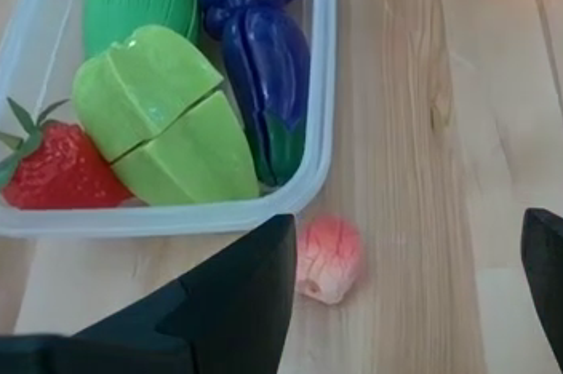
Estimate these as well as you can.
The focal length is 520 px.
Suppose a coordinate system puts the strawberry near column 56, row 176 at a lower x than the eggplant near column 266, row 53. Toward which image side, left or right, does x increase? right
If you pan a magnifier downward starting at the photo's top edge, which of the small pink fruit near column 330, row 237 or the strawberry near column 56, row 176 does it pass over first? the strawberry
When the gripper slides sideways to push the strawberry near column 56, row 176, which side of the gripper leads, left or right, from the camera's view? left
